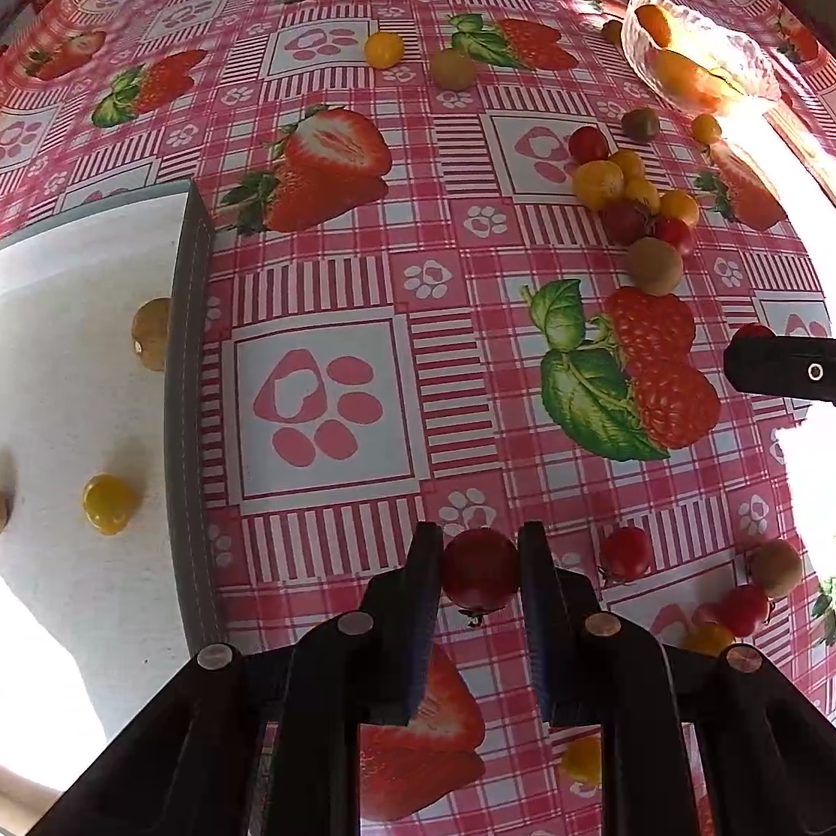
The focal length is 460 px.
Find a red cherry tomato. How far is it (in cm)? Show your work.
Pixel: (480, 570)
Edges: (449, 597), (512, 544)
Span in the image = sqrt((512 - 449)**2 + (597 - 544)**2) = 82 px
True span ~ 2.1 cm
Distance from the camera = focal length * true span / span in the image = 460 * 2.1 / 82 = 11.8 cm
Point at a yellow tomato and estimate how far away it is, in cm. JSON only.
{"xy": [109, 503], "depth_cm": 11.9}
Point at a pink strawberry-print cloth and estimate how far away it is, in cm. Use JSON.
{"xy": [402, 243], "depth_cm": 18.1}
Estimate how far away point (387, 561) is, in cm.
15.0
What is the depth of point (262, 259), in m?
0.17
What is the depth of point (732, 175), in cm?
23.4
